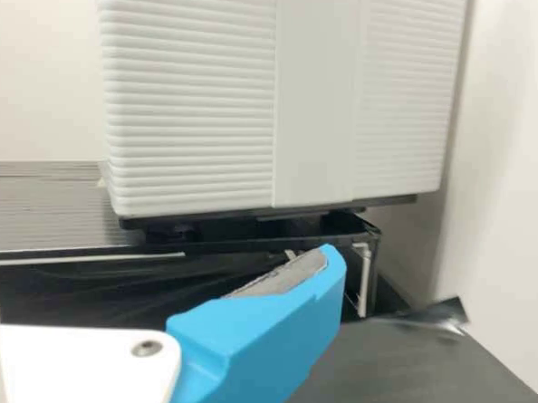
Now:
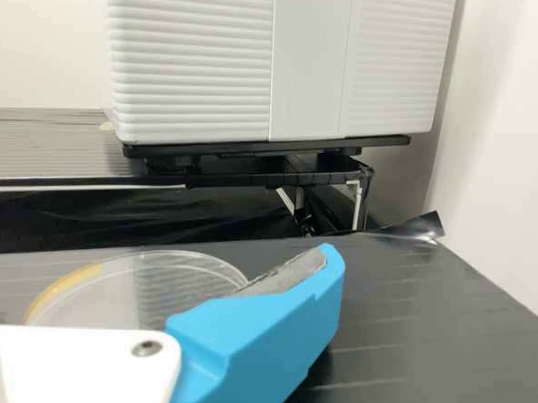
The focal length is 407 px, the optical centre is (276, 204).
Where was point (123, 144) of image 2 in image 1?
[119, 217]
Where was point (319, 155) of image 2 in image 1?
[323, 217]
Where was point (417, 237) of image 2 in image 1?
[440, 325]
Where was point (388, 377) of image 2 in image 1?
out of view
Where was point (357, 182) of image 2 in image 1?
[364, 245]
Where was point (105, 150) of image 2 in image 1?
[100, 213]
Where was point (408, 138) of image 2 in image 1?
[415, 195]
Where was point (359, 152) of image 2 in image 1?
[363, 211]
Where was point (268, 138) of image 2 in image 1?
[271, 205]
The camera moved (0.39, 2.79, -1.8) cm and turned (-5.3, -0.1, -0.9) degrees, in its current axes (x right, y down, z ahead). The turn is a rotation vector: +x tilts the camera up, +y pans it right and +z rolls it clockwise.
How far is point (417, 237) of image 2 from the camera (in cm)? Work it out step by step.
In image 1: (440, 325)
Lens distortion: small
Corrected for the turn = (440, 325) rotated by (5.3, 0.1, 0.9) degrees = (435, 288)
Shift in y = 288 - 237 = 51 px
Pixels from centre = 288 - 204 = 84 px
Depth = (focal length × move down - pixels from centre × move ahead) / shift = (407 × 2.79 - 84 × (-1.8)) / 51 = (1135.53 - (-151.2)) / 51 = 1286.73 / 51 = 25.2 cm
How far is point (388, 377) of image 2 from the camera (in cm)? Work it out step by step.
In image 1: out of view, so can't triangulate
Estimated depth ≈ 14.2 cm
